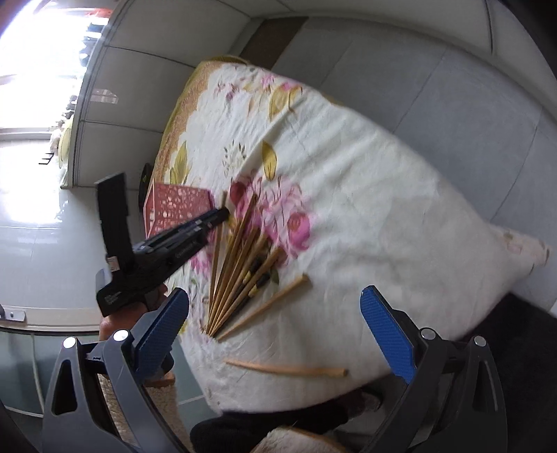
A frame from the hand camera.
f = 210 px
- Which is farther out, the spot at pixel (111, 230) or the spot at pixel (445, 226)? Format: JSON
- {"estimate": "spot at pixel (111, 230)"}
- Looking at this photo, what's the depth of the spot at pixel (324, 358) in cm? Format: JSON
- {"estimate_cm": 18.1}
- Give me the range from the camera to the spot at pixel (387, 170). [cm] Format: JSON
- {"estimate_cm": 14.5}
